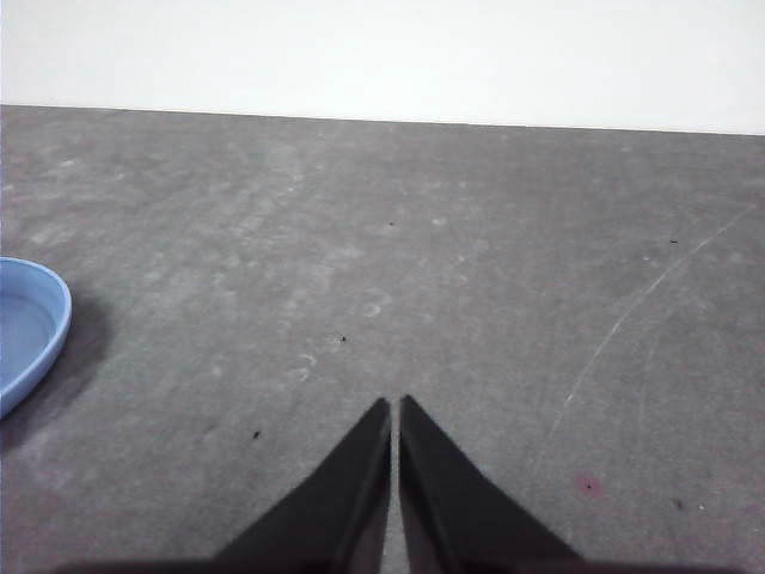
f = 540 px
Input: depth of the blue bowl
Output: About 352 mm.
